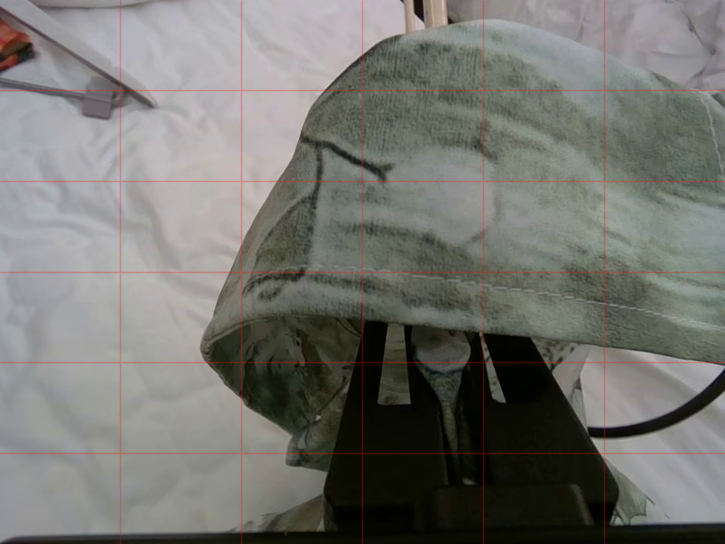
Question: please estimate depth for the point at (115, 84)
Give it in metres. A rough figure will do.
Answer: 0.61 m.

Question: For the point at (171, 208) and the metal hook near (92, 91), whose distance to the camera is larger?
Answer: The metal hook near (92, 91).

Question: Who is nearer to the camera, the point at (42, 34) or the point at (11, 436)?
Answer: The point at (11, 436).

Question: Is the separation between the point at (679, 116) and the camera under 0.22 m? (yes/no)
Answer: Yes.

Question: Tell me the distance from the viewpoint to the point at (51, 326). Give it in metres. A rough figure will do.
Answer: 0.40 m.

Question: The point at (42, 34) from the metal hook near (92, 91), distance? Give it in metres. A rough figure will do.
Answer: 0.09 m.

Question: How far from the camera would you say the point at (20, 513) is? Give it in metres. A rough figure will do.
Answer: 0.33 m.

